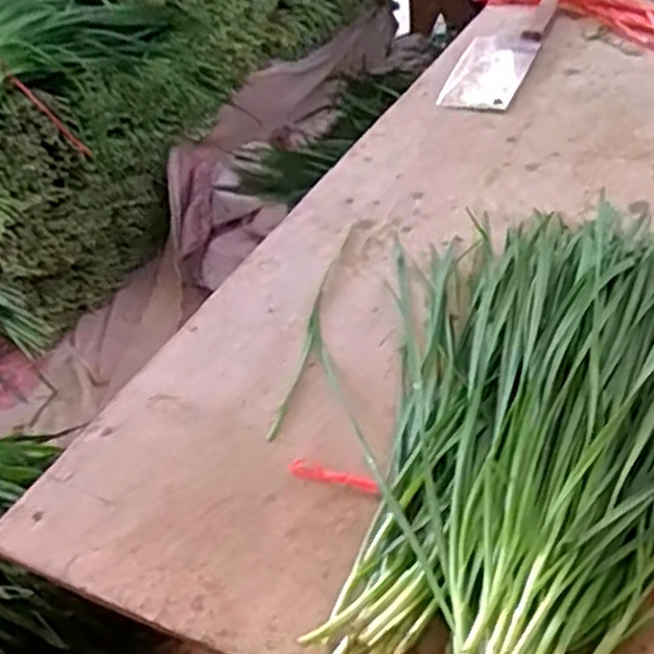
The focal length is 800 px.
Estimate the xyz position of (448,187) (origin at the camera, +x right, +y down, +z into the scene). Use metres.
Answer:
(0.121, -0.138, 0.796)

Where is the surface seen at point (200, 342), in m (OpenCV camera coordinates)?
(-0.104, 0.013, 0.674)

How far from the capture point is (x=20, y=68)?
1.128 metres

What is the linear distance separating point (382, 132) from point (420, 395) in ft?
1.328

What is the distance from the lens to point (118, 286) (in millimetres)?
1415

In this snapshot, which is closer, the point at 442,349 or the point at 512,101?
the point at 442,349

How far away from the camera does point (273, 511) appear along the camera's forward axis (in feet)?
1.773

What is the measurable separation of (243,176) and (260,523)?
2.976 ft

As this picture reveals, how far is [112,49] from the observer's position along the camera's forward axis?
4.063 ft

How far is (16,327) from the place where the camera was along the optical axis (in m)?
1.324

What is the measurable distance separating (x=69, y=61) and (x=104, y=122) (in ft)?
0.329

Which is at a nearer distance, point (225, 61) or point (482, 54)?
point (482, 54)

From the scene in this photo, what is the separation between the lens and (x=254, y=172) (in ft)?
4.426

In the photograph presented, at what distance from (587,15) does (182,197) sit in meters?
0.725

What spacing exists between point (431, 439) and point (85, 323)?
955mm

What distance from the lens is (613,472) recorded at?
18.23 inches

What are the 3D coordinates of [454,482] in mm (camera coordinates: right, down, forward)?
(80, 98, 494)

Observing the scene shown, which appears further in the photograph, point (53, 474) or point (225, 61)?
point (225, 61)

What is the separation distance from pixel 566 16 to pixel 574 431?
2.409 feet

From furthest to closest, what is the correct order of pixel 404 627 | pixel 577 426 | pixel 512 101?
1. pixel 512 101
2. pixel 577 426
3. pixel 404 627

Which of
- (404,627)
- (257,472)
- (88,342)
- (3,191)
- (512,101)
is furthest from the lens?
(88,342)

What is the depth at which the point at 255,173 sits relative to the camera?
1353 mm

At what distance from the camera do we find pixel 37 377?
4.120 feet
